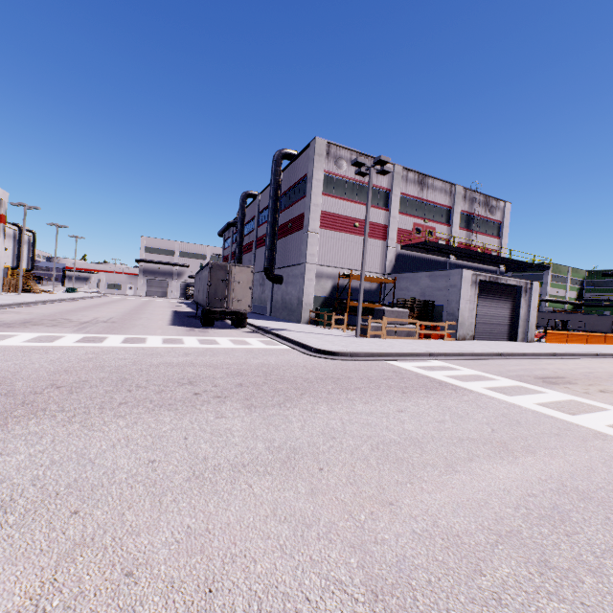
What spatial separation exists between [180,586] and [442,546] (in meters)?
2.21

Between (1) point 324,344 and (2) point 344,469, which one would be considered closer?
(2) point 344,469

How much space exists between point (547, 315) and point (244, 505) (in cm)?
6712

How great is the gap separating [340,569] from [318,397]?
4.40 meters

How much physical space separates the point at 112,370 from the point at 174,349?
3.43 meters

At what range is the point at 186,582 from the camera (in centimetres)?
222

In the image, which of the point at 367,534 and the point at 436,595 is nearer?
the point at 436,595

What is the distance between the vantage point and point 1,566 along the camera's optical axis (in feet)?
7.31

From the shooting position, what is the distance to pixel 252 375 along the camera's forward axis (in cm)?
820

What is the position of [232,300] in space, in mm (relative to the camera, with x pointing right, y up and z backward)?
(-4469, 375, -18453)

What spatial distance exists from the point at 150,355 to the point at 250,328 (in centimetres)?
1049

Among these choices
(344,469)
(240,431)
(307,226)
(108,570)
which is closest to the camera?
(108,570)

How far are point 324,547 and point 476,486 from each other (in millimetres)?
2260

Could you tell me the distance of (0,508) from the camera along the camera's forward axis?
9.15 ft

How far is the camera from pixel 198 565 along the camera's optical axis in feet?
7.77

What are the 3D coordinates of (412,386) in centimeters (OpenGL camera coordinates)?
(292, -221, -845)

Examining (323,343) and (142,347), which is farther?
(323,343)

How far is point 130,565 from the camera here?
2320 mm

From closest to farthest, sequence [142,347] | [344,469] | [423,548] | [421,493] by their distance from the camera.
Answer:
[423,548]
[421,493]
[344,469]
[142,347]

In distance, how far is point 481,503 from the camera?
11.3 feet

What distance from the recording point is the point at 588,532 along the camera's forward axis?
122 inches

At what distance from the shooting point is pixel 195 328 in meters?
18.2

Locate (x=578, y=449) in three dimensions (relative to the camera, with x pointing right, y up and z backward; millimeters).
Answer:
(4556, -2394, -5125)
